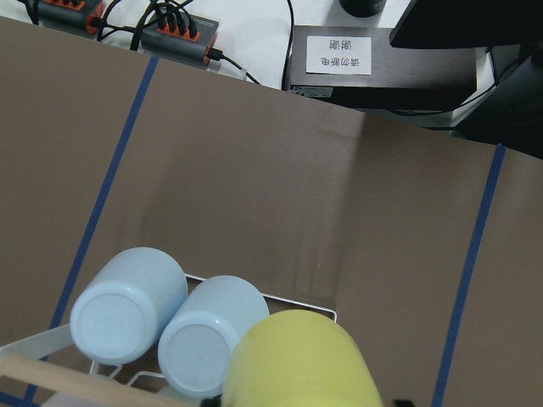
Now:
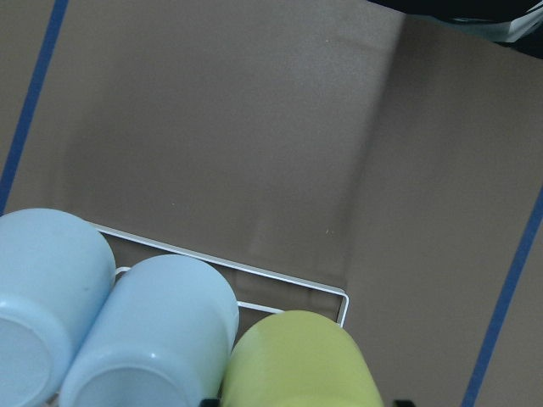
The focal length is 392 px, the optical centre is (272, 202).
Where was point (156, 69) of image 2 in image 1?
[196, 155]
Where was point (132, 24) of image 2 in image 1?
[180, 125]
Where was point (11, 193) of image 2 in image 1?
[91, 243]
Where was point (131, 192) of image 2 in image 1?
[176, 240]
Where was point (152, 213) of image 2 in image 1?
[191, 254]
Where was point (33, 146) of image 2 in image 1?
[109, 209]
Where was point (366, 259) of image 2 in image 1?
[348, 285]
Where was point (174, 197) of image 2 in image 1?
[207, 242]
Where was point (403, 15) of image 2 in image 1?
[363, 113]
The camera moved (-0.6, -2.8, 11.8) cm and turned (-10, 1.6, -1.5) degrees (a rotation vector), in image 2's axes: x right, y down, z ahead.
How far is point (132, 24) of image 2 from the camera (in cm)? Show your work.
In image 1: (180, 125)
Lens distortion: small
Corrected for the turn = (180, 125) rotated by (10, -1.6, 1.5) degrees = (166, 47)
Shift in x = 166 - 132 = 34 px
Pixels from centre = 166 - 272 = -106 px
Depth = (focal length * move right - pixels from centre * move ahead) / shift = (392 * (-0.6) - (-106) * 11.8) / 34 = (-235.2 - (-1250.8)) / 34 = 1015.6 / 34 = 29.9 cm
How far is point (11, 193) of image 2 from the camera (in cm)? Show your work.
In image 1: (91, 243)
Lens distortion: small
Corrected for the turn = (91, 243) rotated by (10, -1.6, 1.5) degrees = (78, 170)
Shift in x = 78 - 11 = 67 px
Pixels from centre = 78 - 272 = -194 px
Depth = (focal length * move right - pixels from centre * move ahead) / shift = (392 * (-0.6) - (-194) * 11.8) / 67 = (-235.2 - (-2289.2)) / 67 = 2054 / 67 = 30.7 cm
